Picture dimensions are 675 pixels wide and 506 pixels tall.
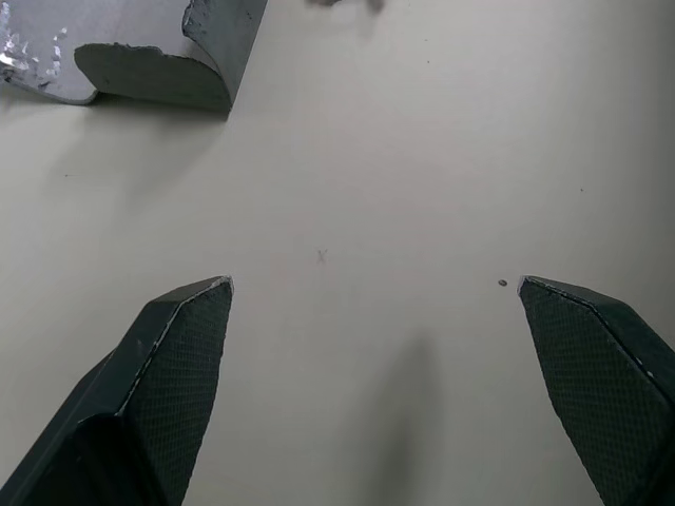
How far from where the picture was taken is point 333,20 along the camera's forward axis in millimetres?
177

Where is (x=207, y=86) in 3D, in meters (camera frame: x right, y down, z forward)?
(-0.047, -0.061, 0.149)

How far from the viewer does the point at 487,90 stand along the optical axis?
15.8 centimetres

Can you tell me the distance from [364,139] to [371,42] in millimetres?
47

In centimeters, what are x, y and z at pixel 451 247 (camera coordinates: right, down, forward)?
(3.8, -0.2, 13.9)

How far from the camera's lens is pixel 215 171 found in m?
0.16

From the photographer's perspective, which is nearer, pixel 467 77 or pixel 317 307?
pixel 317 307

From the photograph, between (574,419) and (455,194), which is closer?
(574,419)

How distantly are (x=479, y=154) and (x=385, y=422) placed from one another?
9.7 centimetres

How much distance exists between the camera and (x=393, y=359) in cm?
13.0

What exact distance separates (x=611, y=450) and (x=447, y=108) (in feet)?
0.41

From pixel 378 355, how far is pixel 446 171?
0.07 m

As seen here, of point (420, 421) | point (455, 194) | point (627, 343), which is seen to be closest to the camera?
point (627, 343)

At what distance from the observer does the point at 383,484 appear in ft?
0.39

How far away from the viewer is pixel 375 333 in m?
0.13

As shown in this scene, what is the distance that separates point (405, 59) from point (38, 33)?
0.534 feet

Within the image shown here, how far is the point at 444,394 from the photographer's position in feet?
0.41

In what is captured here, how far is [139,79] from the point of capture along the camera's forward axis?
5.98 inches

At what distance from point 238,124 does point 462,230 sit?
0.314ft

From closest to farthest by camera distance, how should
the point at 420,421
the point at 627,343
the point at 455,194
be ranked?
the point at 627,343
the point at 420,421
the point at 455,194

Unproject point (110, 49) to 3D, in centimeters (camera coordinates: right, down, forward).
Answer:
(-7.7, -7.0, 14.0)

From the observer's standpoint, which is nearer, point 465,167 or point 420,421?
point 420,421

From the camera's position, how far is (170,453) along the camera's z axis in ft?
0.22
